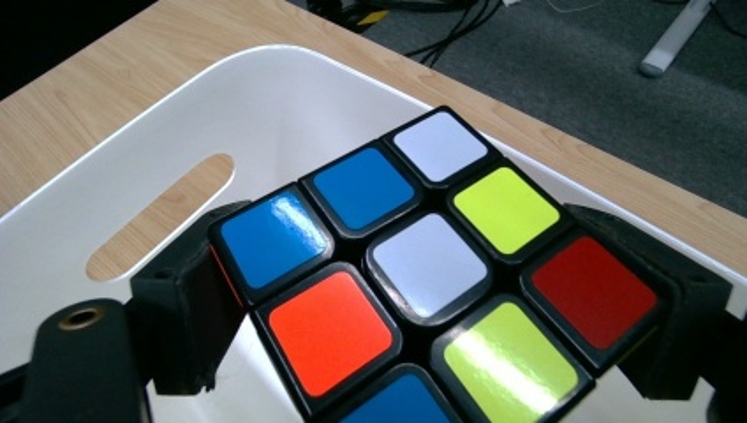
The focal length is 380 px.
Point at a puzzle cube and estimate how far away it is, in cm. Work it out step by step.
Pixel: (432, 272)
Edges: (282, 377), (572, 218)
Apparent span = sqrt((572 - 282)**2 + (377 - 218)**2) = 331 px
Physical span ~ 6.1 cm
Depth = focal length * physical span / apparent span = 380 * 6.1 / 331 = 7.0 cm
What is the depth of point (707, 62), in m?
1.19
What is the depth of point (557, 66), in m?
1.23
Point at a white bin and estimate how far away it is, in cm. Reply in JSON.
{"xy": [113, 177], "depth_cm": 15.8}
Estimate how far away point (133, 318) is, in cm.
6.6
